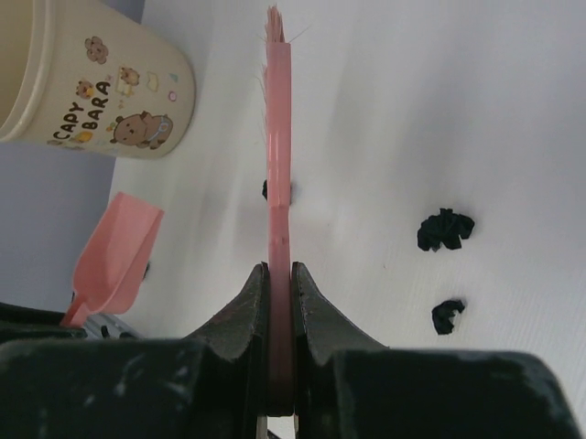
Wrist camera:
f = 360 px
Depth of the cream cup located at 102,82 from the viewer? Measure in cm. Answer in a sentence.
In this image, the depth of the cream cup located at 102,82 is roughly 46.4 centimetres.
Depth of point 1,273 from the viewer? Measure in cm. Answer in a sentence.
In this image, the depth of point 1,273 is roughly 68.6 centimetres.
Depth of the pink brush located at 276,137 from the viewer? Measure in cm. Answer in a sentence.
In this image, the depth of the pink brush located at 276,137 is roughly 13.9 centimetres.
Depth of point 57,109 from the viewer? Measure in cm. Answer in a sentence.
In this image, the depth of point 57,109 is roughly 44.3 centimetres.
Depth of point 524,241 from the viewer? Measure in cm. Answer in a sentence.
In this image, the depth of point 524,241 is roughly 33.7 centimetres.
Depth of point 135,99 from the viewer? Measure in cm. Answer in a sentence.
In this image, the depth of point 135,99 is roughly 50.9 centimetres.
